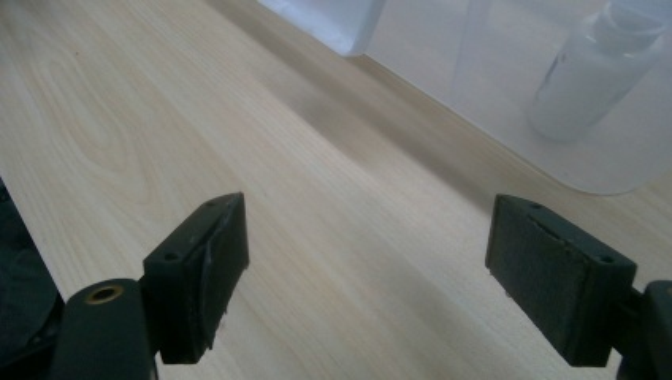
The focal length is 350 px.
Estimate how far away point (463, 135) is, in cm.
17.9
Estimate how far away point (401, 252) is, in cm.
16.1
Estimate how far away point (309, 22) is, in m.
0.149
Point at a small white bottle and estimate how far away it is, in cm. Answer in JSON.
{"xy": [612, 49], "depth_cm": 12.3}
